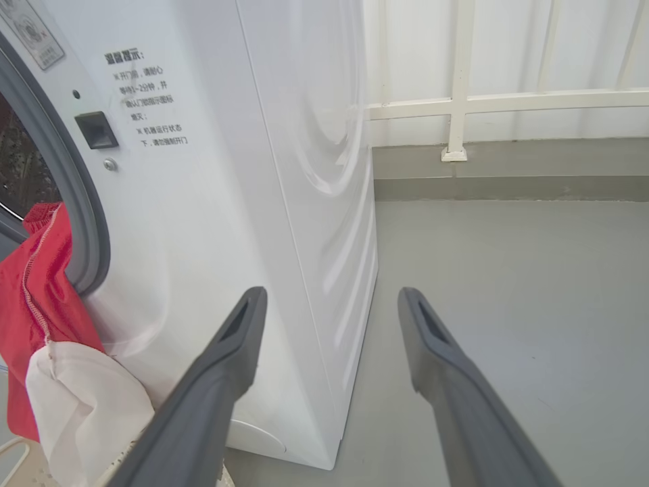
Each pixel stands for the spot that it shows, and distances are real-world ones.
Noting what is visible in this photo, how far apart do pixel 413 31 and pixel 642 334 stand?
77.0 centimetres

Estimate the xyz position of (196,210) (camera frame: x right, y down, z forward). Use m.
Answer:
(-0.073, -0.018, 0.188)

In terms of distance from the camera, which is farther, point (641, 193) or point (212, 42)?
point (641, 193)

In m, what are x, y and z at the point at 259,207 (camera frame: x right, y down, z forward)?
(-0.039, -0.021, 0.198)

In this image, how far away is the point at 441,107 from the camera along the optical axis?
83.3cm

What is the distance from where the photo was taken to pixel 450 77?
2.709ft

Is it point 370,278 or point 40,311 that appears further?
point 370,278

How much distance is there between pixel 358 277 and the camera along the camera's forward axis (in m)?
0.496

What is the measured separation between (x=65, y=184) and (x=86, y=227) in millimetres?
38

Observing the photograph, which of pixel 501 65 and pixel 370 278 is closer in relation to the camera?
pixel 370 278

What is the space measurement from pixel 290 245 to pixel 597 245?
29.25 inches

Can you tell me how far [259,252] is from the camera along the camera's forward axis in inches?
7.96

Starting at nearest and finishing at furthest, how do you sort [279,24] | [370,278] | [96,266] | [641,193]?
1. [279,24]
2. [96,266]
3. [370,278]
4. [641,193]

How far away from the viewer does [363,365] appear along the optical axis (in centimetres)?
53.4

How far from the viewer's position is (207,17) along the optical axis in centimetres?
14.3

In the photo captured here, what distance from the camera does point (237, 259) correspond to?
0.667ft

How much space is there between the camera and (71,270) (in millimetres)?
291

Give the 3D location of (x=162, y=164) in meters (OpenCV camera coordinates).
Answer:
(-0.086, -0.042, 0.173)

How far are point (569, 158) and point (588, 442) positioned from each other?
2.336 feet

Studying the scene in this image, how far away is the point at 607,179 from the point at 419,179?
1.417 feet

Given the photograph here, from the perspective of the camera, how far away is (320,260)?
12.42 inches

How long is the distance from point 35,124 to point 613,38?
1.081 meters

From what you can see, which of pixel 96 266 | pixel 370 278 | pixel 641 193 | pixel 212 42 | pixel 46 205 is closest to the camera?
pixel 212 42
